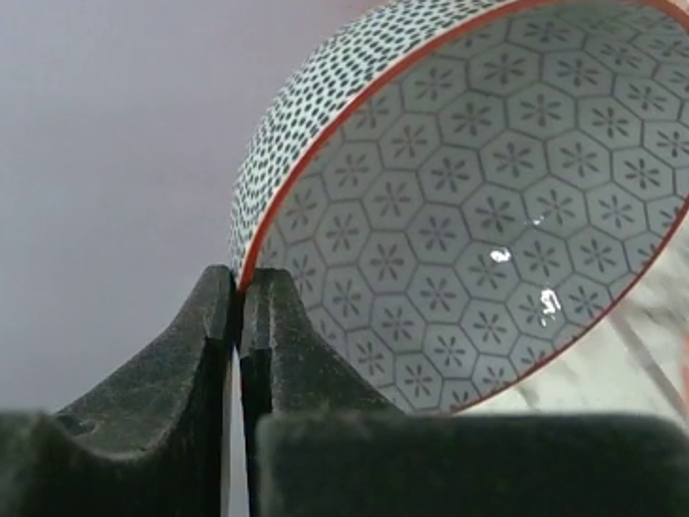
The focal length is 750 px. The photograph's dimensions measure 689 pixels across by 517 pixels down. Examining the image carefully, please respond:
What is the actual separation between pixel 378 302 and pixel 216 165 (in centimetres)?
42.5

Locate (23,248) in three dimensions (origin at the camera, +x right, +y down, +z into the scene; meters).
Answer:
(-0.242, -0.007, 0.541)

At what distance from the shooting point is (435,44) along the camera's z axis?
12.0 centimetres

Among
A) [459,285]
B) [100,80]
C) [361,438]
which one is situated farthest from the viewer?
[100,80]

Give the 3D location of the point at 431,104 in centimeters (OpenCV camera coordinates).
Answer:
(2.1, -3.7, 17.9)

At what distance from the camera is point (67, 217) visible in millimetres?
550

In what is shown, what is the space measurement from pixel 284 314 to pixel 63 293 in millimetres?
497

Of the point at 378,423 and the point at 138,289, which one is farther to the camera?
the point at 138,289

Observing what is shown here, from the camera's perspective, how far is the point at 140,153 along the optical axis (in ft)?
1.845

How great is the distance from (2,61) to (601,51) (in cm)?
45.4

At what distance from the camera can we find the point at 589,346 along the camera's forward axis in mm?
475

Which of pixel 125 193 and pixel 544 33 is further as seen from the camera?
pixel 125 193

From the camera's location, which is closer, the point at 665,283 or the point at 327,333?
the point at 327,333

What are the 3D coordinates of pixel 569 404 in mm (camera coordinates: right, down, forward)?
(136, 88, 475)

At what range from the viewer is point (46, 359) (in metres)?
0.574

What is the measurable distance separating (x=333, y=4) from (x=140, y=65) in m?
0.169

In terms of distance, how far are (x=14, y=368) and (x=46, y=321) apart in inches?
1.73

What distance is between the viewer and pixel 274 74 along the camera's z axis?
59.4 centimetres

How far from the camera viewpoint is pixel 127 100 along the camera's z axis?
54.6cm

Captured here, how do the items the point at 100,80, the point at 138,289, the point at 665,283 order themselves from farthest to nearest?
the point at 138,289
the point at 100,80
the point at 665,283

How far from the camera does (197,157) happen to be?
0.584 meters

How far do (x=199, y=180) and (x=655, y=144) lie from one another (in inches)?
17.65

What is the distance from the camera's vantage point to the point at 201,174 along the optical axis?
0.589 m
